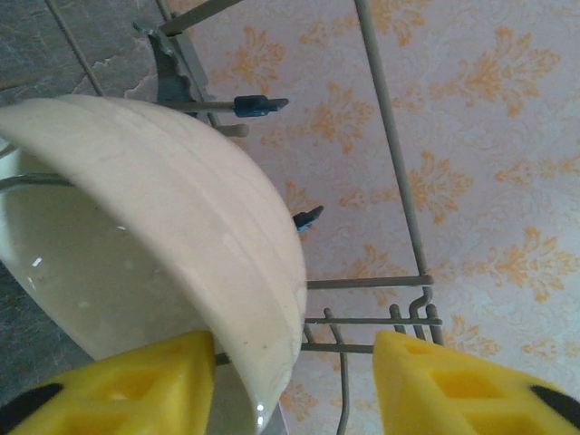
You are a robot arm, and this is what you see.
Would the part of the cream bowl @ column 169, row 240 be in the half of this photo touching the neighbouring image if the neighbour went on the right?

no

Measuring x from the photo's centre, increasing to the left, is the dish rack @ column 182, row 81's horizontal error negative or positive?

positive

